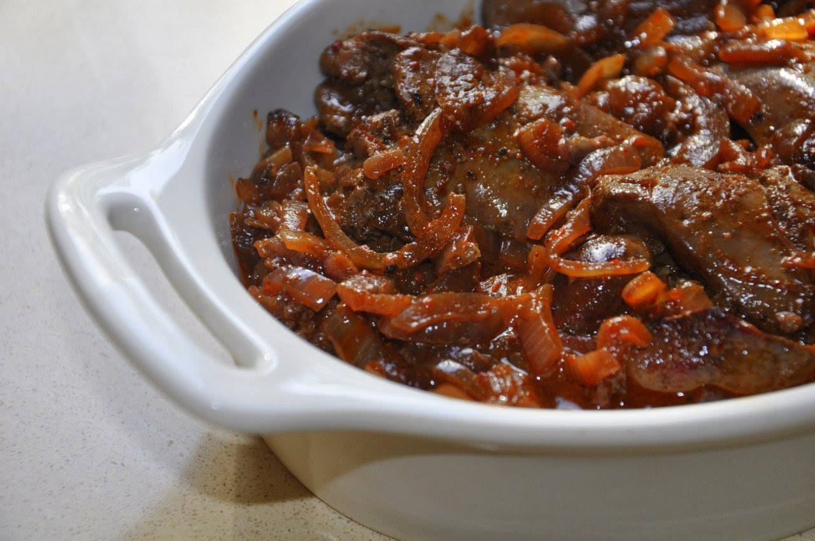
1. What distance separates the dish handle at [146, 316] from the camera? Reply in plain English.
Along the camera's viewing axis, the dish handle at [146, 316] is 0.26m out.
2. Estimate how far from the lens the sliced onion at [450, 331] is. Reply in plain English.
From where the picture was taken, the sliced onion at [450, 331] is about 0.31m away.
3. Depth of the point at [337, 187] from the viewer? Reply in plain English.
From where the picture was taken, the point at [337, 187] is about 0.36m away.
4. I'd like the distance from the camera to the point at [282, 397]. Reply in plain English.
The z-distance from the camera to the point at [282, 397] is 0.26m.
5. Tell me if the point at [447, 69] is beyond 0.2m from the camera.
Yes.
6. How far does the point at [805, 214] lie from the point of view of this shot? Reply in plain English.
From where the picture was taken, the point at [805, 214] is about 0.32m away.
